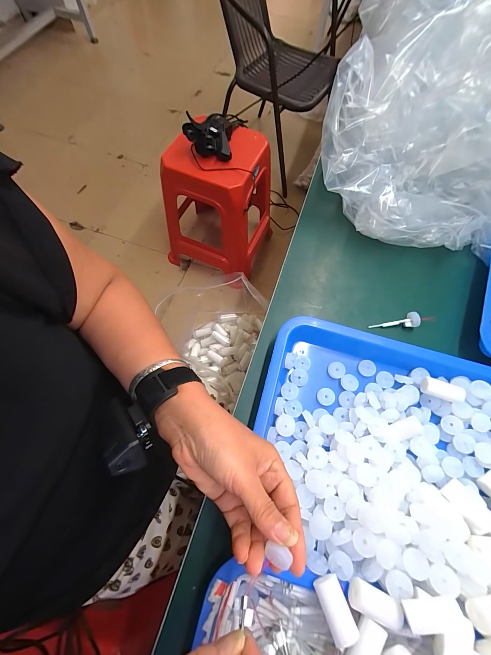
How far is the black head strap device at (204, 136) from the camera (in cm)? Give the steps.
Edge pixels: (217, 113), (217, 160)
Real size ≈ 14.2 cm
Size in the image = 160 - 113 = 47 px
Focal length ≈ 270 px
Depth = focal length * real size / size in the image = 270 * 14.2 / 47 = 81.6 cm
